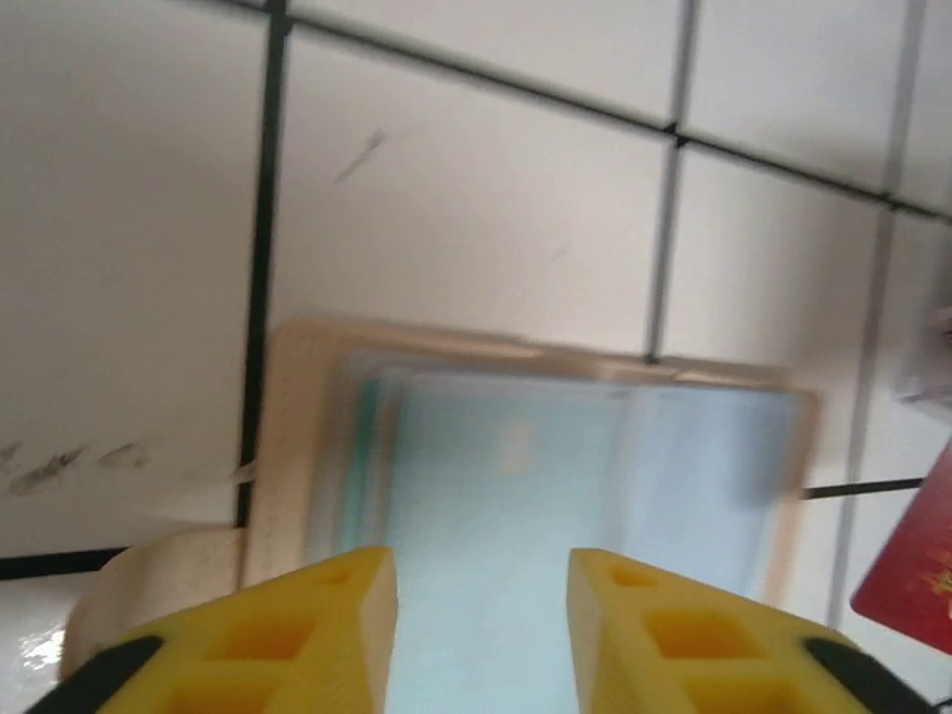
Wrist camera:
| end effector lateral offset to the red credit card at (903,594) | right by 0.101 m |
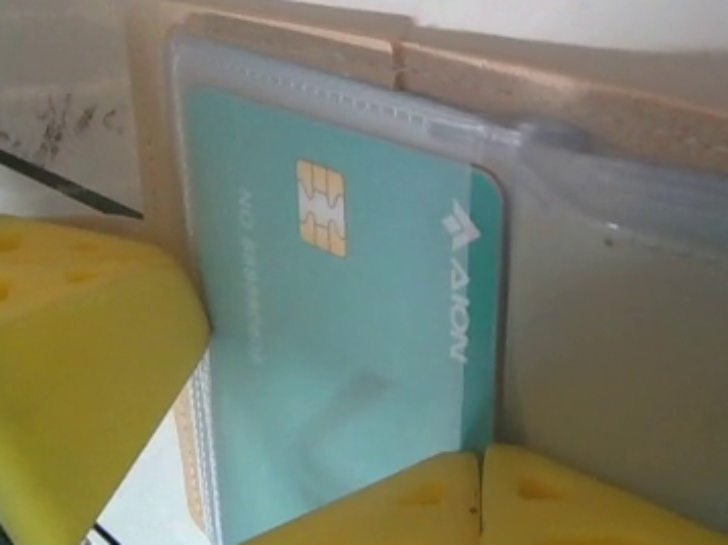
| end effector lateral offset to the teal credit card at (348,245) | left by 0.016 m |
